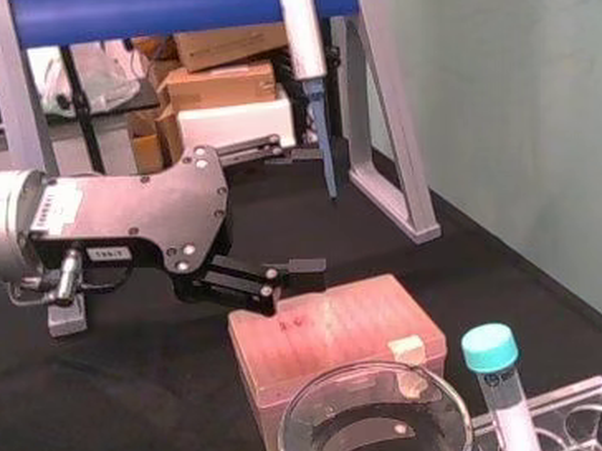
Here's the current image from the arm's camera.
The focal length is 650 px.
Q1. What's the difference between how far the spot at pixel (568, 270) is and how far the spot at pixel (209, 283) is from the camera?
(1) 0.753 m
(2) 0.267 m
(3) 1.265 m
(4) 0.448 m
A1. 1

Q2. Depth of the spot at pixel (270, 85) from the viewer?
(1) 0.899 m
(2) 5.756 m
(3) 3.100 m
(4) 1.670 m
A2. 4

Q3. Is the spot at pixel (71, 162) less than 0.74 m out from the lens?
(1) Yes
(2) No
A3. 2

